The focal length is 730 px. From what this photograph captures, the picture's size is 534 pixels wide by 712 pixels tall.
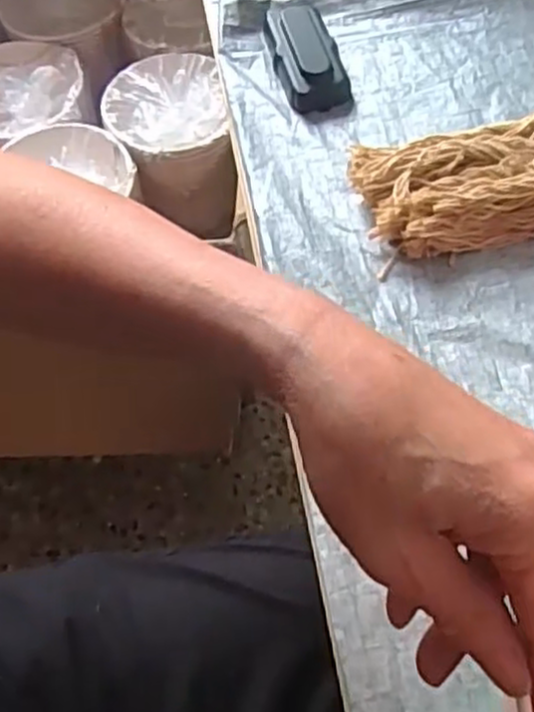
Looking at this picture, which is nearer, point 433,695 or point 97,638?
point 433,695

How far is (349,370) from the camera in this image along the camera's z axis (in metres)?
0.242

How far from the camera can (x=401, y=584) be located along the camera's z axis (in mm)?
250

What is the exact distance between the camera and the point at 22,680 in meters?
0.435

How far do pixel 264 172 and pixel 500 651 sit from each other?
0.357 metres

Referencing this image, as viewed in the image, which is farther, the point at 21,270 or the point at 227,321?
the point at 21,270

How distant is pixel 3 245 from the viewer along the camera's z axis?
30.2 cm

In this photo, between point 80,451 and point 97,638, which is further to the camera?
point 80,451

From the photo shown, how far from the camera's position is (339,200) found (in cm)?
51.6

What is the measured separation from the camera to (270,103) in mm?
550

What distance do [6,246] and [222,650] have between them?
0.305 meters

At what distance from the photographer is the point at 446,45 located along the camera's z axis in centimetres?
57.9

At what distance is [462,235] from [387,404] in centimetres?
27.4

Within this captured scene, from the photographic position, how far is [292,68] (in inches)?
21.60

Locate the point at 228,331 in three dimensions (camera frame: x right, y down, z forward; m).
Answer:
(-0.013, -0.011, 0.260)

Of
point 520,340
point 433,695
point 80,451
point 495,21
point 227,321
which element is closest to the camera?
point 227,321

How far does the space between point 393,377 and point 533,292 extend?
273 millimetres

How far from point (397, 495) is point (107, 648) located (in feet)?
0.988

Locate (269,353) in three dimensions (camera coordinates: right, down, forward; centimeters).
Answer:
(0.1, -0.3, 25.0)

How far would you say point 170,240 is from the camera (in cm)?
28.7

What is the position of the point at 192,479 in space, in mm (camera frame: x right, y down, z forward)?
(-101, 161, 1089)

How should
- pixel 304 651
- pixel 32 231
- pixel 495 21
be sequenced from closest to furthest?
pixel 32 231
pixel 304 651
pixel 495 21

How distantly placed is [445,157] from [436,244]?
2.67 inches
